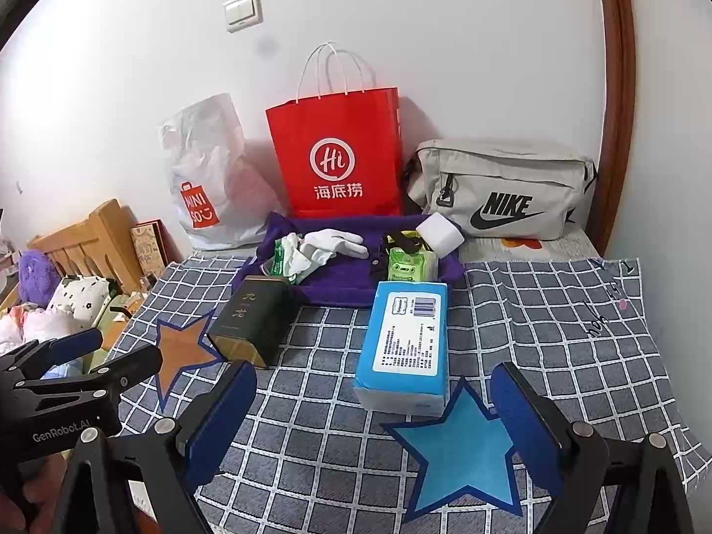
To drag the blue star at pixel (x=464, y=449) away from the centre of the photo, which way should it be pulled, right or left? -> right
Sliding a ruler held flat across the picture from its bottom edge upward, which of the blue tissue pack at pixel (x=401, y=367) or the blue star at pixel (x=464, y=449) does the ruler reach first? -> the blue star
